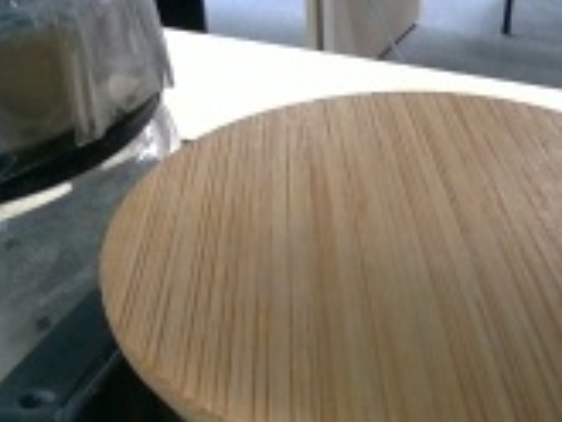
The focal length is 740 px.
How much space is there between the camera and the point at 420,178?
0.249ft

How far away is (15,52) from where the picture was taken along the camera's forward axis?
89 millimetres

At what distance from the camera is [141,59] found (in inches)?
4.18

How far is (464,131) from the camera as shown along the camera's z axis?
84 millimetres

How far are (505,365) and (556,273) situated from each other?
0.01 m

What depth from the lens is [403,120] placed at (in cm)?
8.7

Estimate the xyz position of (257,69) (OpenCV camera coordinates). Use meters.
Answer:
(-0.010, -0.068, 0.369)

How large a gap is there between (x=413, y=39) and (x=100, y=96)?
205.3cm

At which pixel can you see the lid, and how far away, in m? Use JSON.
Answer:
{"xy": [430, 280], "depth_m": 0.062}

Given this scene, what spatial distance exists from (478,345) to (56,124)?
2.45 inches

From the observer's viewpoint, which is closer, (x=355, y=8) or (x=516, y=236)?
(x=516, y=236)

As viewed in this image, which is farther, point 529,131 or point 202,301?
point 529,131

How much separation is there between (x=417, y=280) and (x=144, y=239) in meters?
0.03

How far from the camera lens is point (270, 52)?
1.272ft

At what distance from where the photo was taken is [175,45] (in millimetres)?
398

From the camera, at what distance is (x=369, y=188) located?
2.94 inches

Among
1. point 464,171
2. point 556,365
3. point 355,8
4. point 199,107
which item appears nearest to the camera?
point 556,365

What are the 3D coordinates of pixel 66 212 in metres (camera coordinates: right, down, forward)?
(-0.028, 0.000, 0.102)
